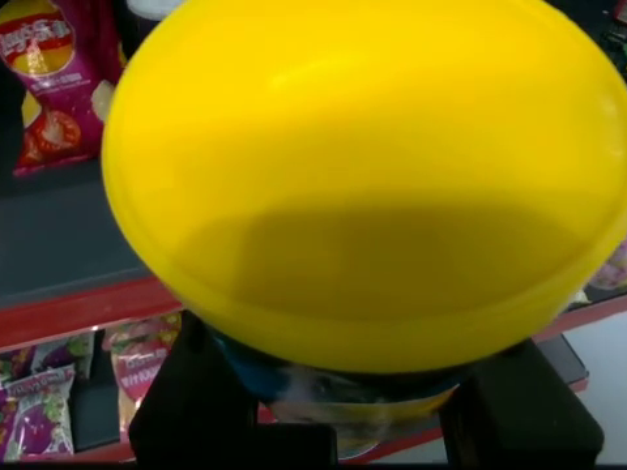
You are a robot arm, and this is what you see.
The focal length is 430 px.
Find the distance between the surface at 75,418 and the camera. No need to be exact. I'd estimate 68 centimetres.
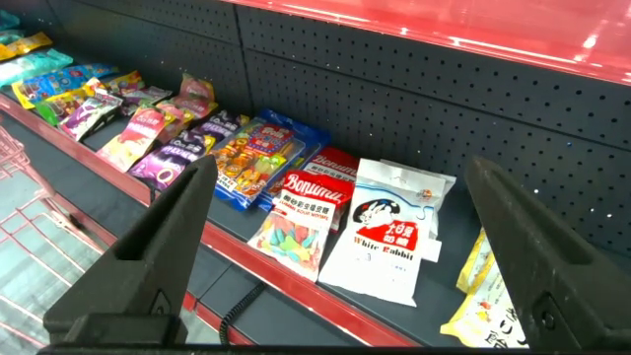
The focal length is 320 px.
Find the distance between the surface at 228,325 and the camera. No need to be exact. I'd estimate 83 centimetres.
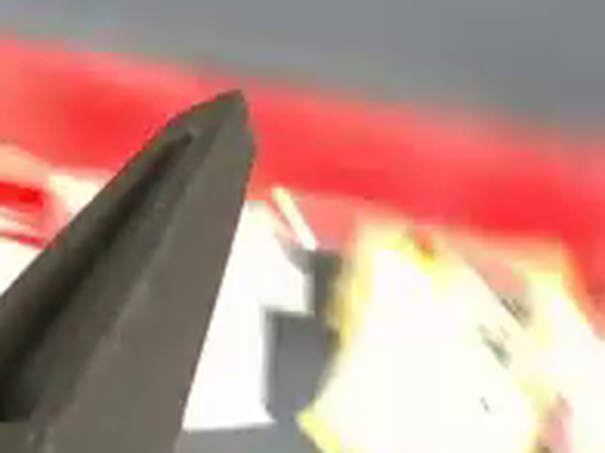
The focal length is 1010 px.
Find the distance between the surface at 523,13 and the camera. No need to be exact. I'd estimate 31 centimetres.
